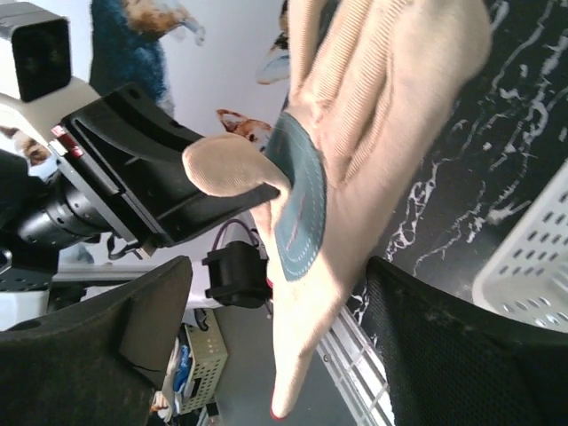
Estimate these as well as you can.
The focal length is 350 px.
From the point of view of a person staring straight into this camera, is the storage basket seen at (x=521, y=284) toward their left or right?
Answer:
left
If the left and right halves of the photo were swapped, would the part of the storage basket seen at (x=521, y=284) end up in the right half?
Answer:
no
